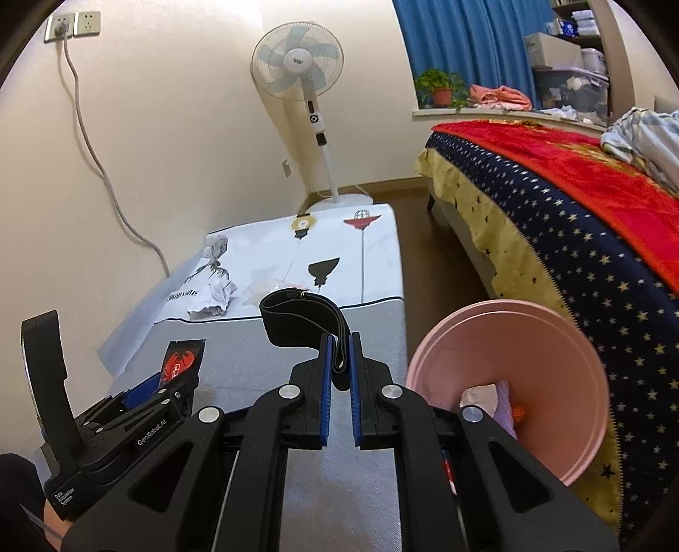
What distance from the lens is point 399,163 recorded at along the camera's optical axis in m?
1.475

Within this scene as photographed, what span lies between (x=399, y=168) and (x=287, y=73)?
2.909 ft

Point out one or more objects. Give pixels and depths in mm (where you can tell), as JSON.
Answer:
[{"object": "grey cable", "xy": [97, 161]}, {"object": "standing fan", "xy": [306, 85], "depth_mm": 1026}, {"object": "pink bin", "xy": [552, 353], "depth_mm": 254}]

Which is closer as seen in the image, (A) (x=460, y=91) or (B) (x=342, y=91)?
(B) (x=342, y=91)

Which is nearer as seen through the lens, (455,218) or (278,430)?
(278,430)

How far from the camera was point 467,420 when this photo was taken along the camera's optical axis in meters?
0.061

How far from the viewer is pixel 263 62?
2.874 feet

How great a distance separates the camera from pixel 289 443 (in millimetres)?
63

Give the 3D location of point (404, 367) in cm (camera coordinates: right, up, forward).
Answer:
(6.8, -9.2, 25.5)

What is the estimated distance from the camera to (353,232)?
51.0 centimetres

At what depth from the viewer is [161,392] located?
0.143m

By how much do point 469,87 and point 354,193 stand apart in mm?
1368

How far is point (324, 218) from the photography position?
22.74 inches

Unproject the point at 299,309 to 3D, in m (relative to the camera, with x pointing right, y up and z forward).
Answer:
(-0.021, -0.016, 0.140)

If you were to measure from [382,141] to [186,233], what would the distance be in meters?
1.270

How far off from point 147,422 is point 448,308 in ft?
2.728

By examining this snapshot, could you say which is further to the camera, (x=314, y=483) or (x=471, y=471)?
(x=314, y=483)

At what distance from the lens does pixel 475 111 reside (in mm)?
1199
